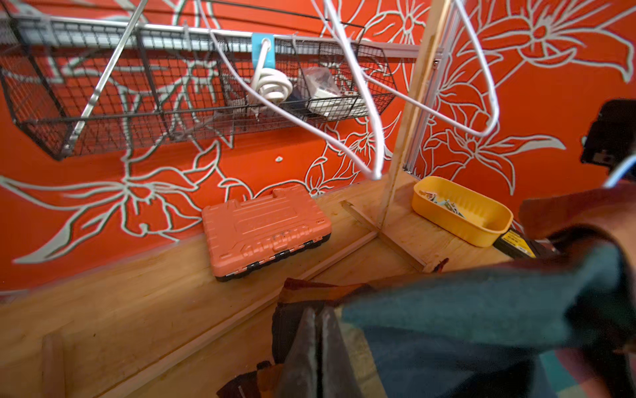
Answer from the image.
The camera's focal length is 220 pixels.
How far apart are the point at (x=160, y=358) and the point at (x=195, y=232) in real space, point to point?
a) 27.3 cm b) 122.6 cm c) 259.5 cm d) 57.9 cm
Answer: a) 27.3 cm
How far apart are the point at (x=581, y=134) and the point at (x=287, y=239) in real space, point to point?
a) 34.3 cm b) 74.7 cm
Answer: b) 74.7 cm
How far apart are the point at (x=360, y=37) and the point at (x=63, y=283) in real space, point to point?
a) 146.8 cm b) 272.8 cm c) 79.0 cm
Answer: c) 79.0 cm
